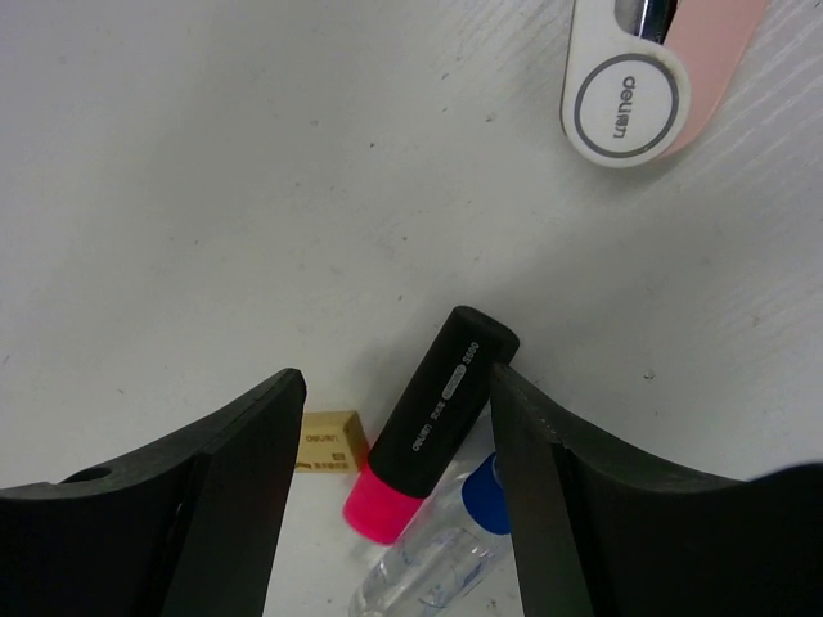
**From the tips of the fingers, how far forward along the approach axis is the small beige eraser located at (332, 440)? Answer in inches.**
0.3 inches.

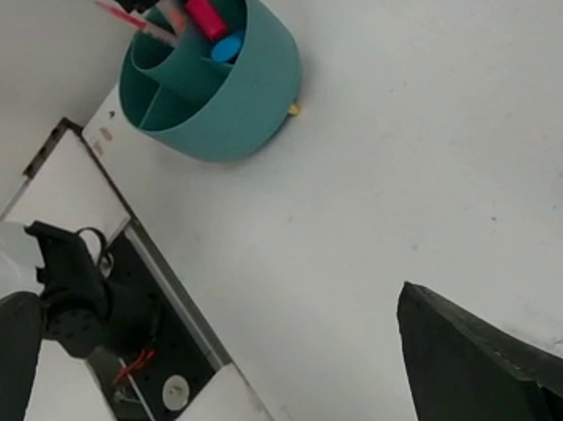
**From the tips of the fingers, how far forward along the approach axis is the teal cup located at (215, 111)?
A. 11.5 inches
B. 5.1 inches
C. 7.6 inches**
A

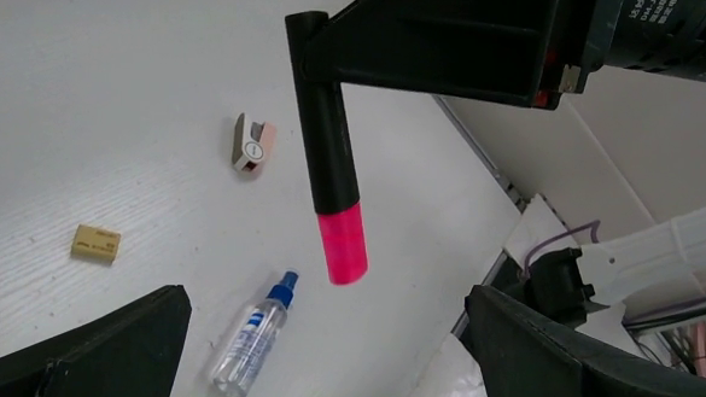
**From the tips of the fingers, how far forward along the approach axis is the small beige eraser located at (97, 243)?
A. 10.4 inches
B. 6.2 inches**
B

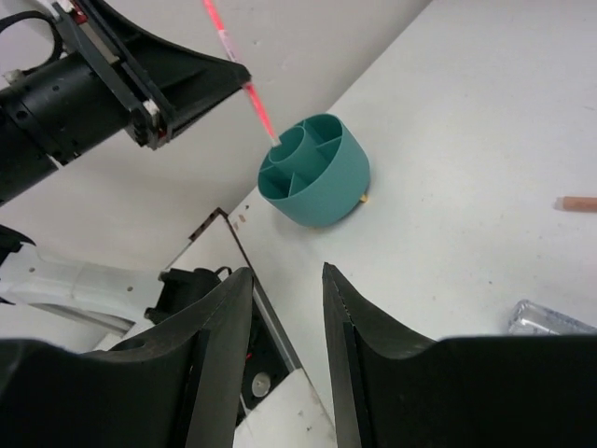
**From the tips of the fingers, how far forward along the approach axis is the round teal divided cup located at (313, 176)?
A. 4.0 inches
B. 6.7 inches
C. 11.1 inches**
C

